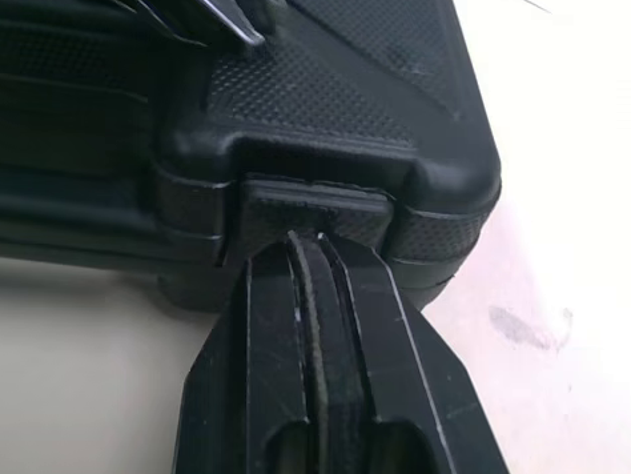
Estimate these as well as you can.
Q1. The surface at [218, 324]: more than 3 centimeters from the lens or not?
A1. Yes.

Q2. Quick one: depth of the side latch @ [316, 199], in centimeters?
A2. Its depth is about 9.4 centimeters.

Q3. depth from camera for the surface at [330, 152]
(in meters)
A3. Maybe 0.092 meters.

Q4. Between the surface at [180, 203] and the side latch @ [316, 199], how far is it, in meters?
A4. ~0.025 meters

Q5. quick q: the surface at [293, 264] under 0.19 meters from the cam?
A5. Yes.

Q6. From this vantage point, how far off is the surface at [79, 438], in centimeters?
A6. Estimated at 10.3 centimeters.

